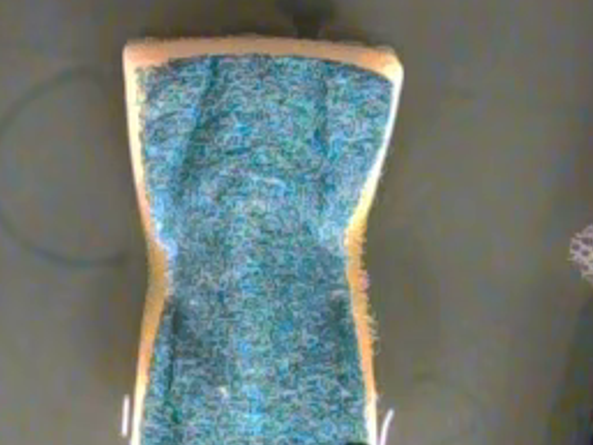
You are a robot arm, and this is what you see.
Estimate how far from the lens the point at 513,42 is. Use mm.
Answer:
163mm.
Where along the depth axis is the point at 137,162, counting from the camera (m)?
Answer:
0.147m.
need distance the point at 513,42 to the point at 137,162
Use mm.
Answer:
83mm.
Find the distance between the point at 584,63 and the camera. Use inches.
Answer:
6.5in.
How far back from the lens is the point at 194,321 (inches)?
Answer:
5.9in.
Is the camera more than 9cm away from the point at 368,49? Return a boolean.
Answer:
True
